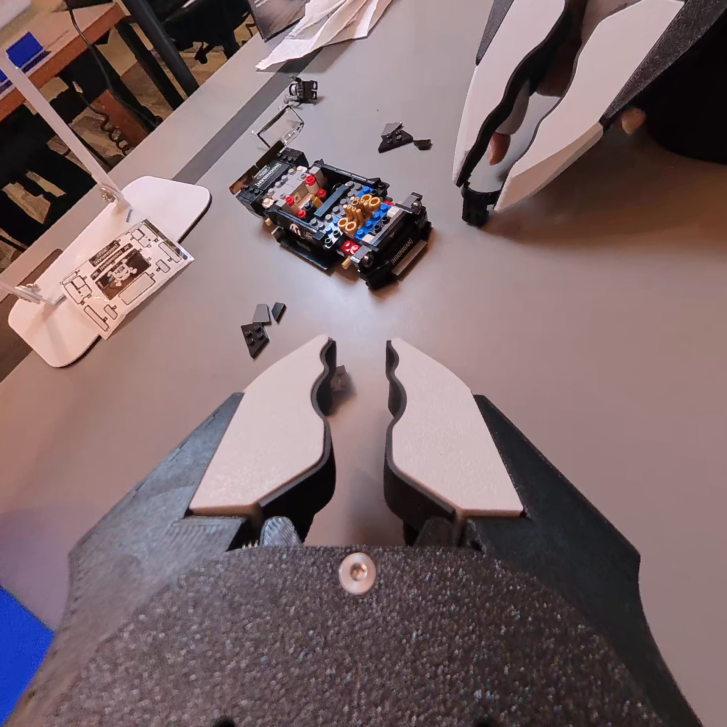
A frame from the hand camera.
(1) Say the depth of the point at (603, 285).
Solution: 165 mm.
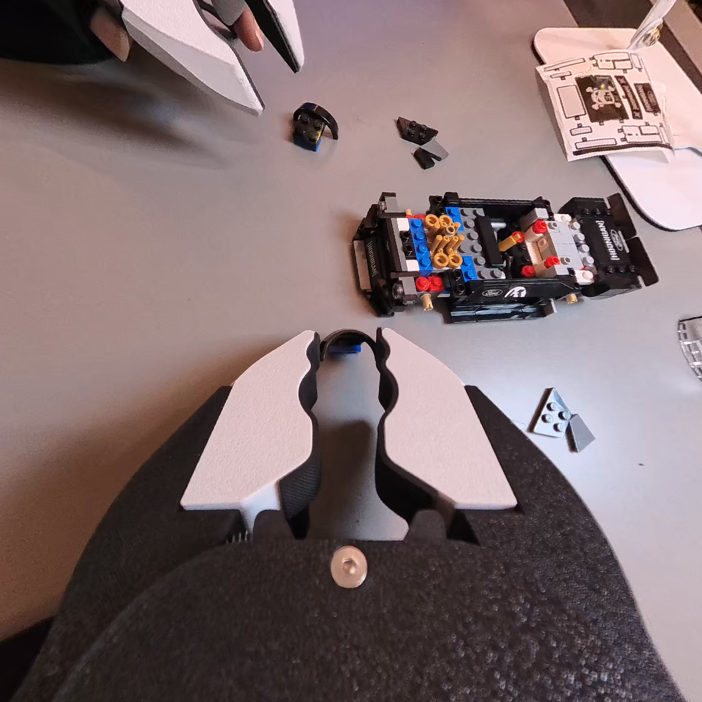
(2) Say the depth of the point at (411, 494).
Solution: 68 mm.
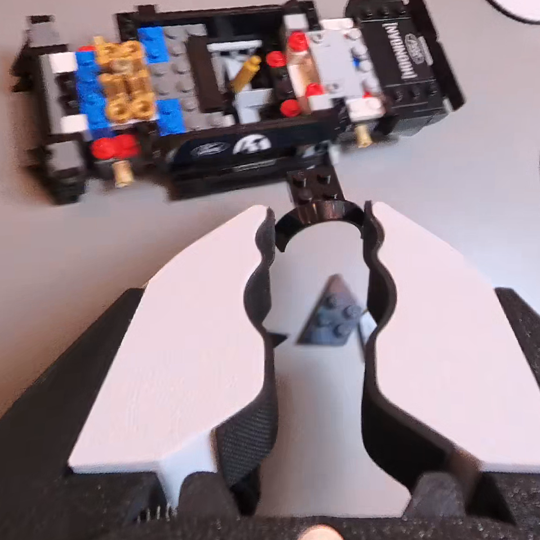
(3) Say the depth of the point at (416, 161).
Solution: 198 mm.
